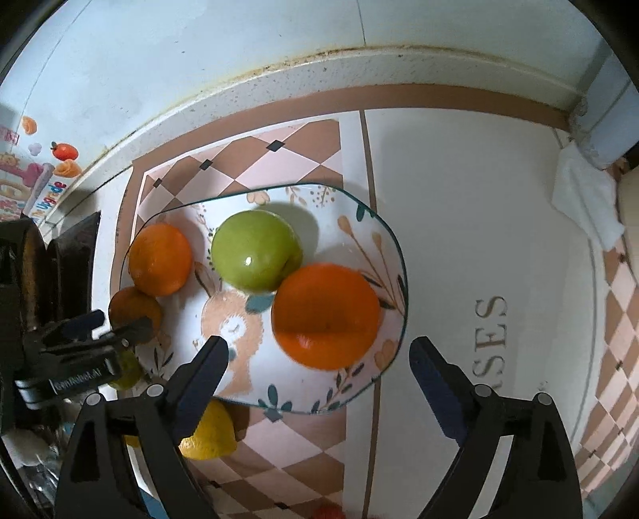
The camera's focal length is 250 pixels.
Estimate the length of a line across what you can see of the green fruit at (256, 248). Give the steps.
True span ≈ 5.1 cm
Edge pixels: (224, 280), (285, 221)
Apparent span = √((285 − 224)² + (280 − 221)²) = 85 px
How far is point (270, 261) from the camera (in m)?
0.135
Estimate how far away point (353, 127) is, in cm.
18.8
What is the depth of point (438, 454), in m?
0.138
